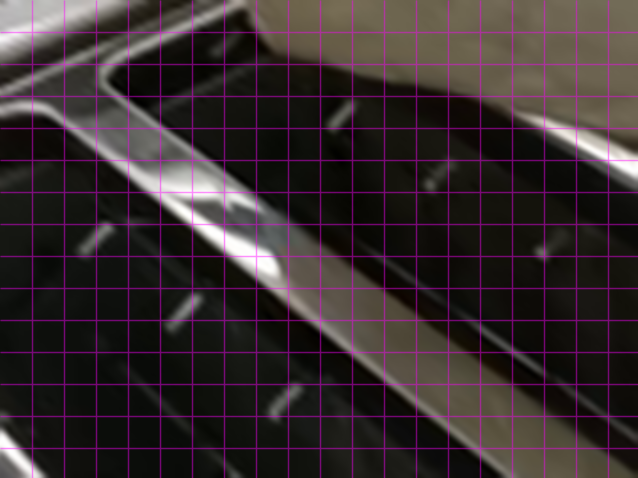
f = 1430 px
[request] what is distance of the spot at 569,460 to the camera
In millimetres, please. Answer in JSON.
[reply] {"estimate_mm": 152}
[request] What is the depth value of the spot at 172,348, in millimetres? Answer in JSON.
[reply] {"estimate_mm": 211}
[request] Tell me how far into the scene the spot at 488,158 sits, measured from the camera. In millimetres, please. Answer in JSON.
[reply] {"estimate_mm": 214}
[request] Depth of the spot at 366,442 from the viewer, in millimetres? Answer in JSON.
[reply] {"estimate_mm": 175}
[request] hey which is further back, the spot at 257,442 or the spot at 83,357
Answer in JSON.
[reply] {"estimate": "spot at 83,357"}
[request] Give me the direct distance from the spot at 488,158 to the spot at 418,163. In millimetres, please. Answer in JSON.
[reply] {"estimate_mm": 17}
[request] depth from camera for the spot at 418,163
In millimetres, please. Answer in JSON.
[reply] {"estimate_mm": 228}
